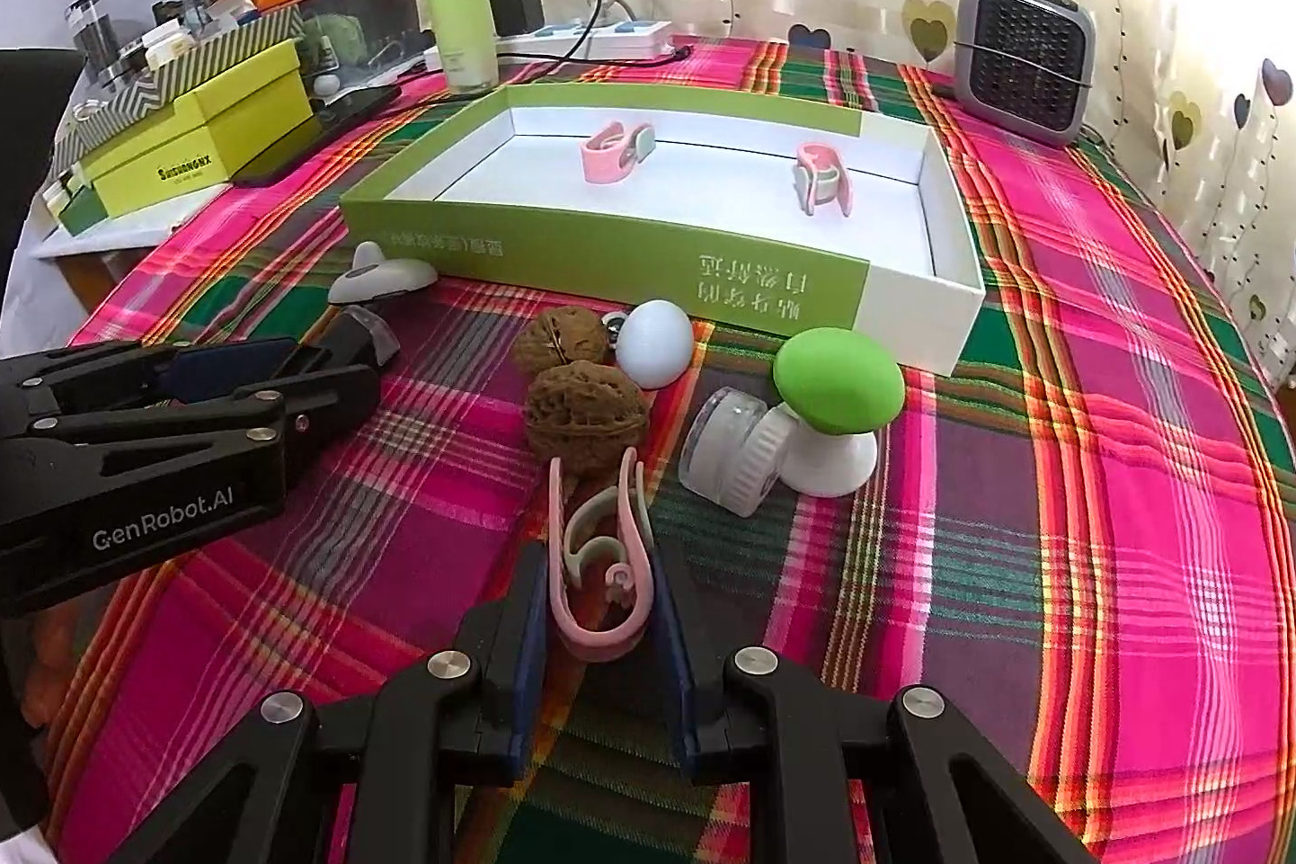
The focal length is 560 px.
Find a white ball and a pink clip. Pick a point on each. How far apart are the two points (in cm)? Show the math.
White ball: pixel (655, 337), depth ≈ 15.0 cm
Pink clip: pixel (616, 150), depth ≈ 23.7 cm
Gap across the image ≈ 10.3 cm
Depth gap = 23.7 - 15.0 = 8.7 cm
Distance = √(gap across the image² + depth gap²) = √(10.3² + 8.7²) = 13.5 cm
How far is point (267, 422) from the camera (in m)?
0.11
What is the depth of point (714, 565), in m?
0.13
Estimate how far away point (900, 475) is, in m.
0.14
